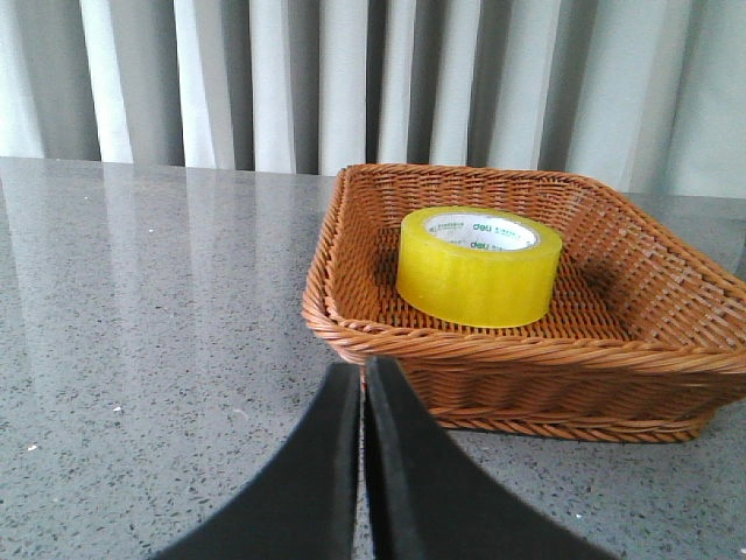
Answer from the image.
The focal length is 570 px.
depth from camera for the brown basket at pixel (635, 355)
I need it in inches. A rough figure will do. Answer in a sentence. Along the camera's viewing axis, the brown basket at pixel (635, 355) is 10 inches out.
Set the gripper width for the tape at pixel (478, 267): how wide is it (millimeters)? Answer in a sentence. Measured across, the tape at pixel (478, 267) comes to 105 millimeters.
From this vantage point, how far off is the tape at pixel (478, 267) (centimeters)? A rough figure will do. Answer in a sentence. The estimated depth of the tape at pixel (478, 267) from the camera is 36 centimeters.
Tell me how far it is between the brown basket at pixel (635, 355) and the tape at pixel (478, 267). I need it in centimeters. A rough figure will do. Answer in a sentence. From the brown basket at pixel (635, 355) to the tape at pixel (478, 267) it is 12 centimeters.
